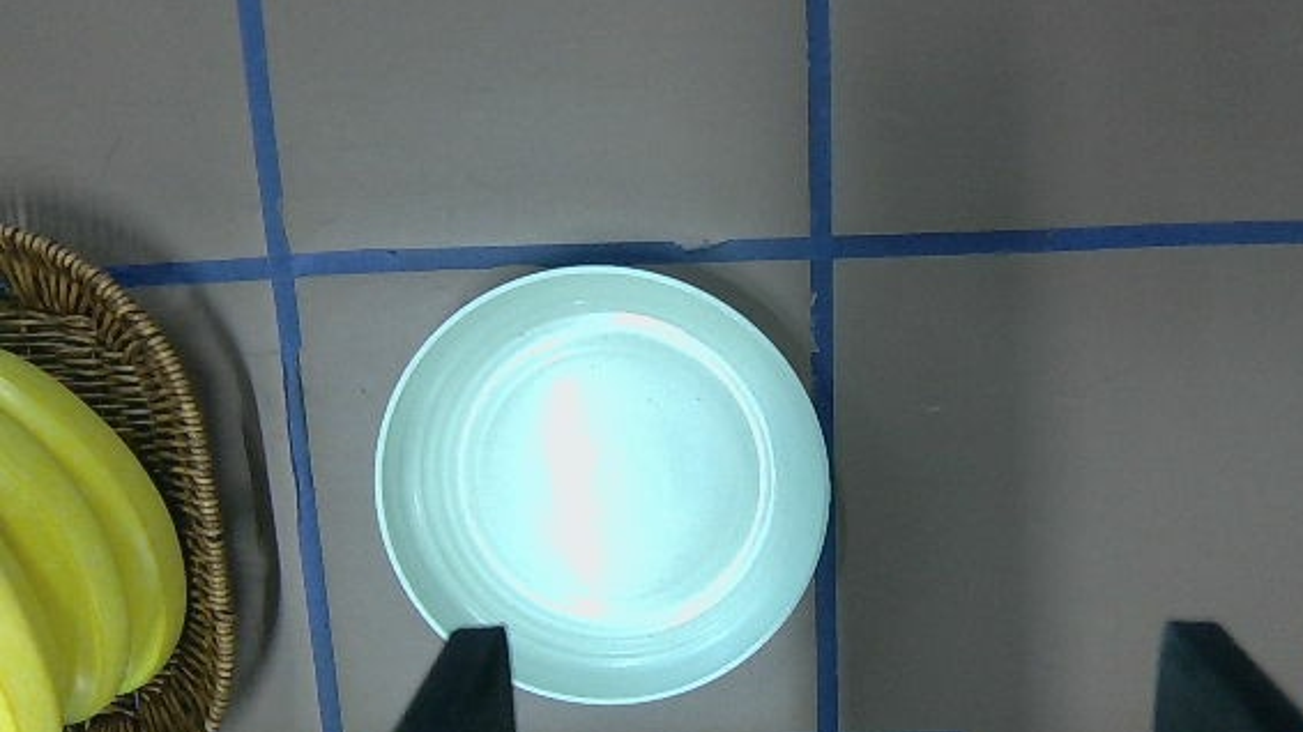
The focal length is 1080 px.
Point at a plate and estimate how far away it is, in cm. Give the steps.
Pixel: (602, 466)
Opposite edges: (376, 485), (827, 485)
Span in the image = 827 - 376 = 451 px
Physical span ≈ 19.8 cm
Distance = focal length · physical span / span in the image = 1080 · 19.8 / 451 = 47.4 cm
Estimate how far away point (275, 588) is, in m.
0.506
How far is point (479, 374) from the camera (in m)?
0.473
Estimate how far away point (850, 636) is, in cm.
50.9
